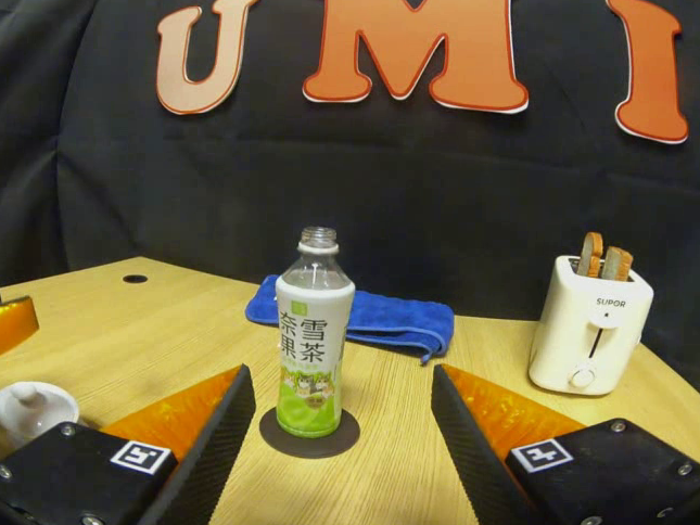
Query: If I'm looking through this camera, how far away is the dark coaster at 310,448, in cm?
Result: 27.5 centimetres
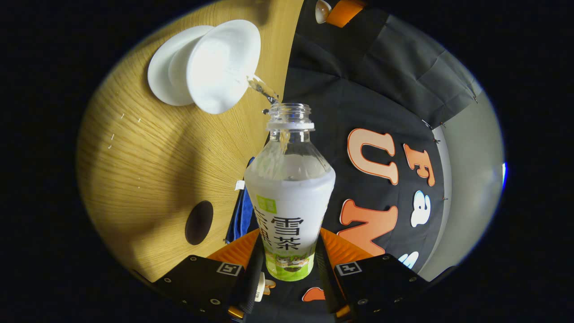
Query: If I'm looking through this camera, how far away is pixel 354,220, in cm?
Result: 48.7 centimetres
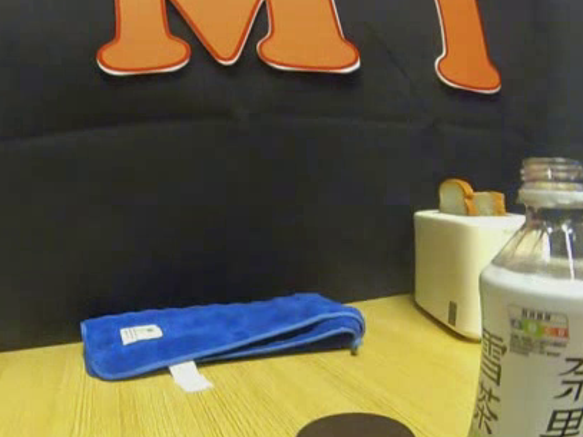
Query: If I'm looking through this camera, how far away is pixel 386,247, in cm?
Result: 72.1 centimetres
